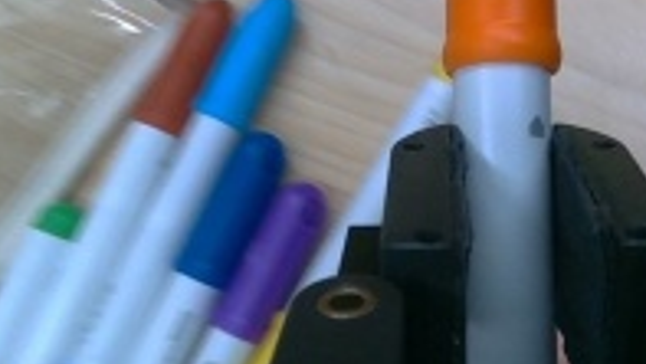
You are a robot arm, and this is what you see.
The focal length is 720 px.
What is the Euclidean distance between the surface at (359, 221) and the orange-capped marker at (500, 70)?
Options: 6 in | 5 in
5 in
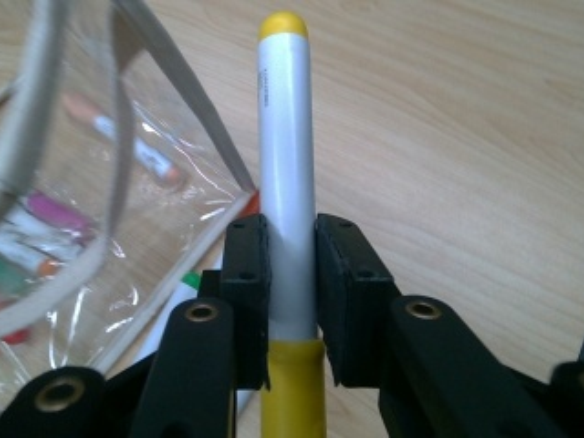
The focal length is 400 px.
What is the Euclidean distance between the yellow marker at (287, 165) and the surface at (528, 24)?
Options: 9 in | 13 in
13 in
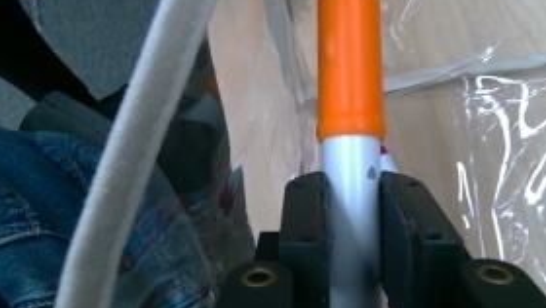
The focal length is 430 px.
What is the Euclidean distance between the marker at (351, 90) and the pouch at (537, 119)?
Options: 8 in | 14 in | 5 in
8 in
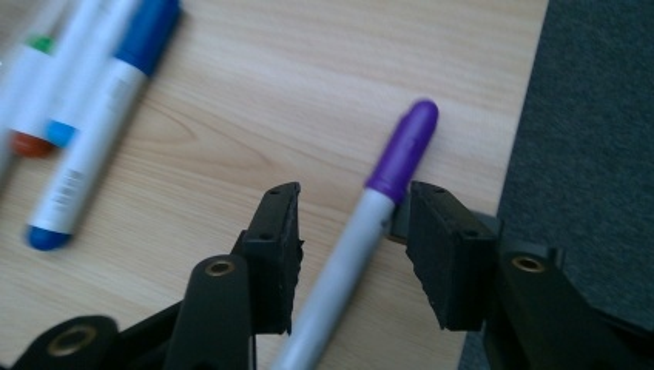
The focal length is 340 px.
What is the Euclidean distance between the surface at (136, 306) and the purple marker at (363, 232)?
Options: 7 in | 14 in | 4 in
4 in
